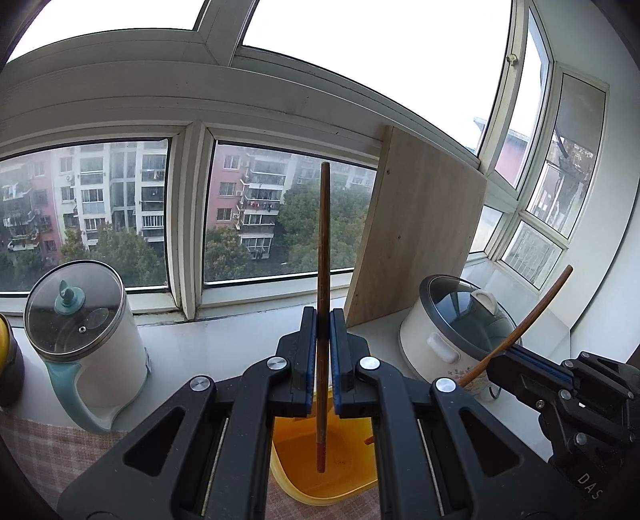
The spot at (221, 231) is 153 mm above the work surface.
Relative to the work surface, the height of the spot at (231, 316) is 0 mm.
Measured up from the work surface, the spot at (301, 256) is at 87 mm.
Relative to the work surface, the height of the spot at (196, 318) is 0 mm.
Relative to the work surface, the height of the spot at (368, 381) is 299 mm.
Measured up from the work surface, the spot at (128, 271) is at 73 mm.
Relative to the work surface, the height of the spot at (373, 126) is 397 mm.
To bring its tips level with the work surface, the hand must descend 274 mm.
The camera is 364 mm above the work surface.
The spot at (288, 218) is 179 mm above the work surface.
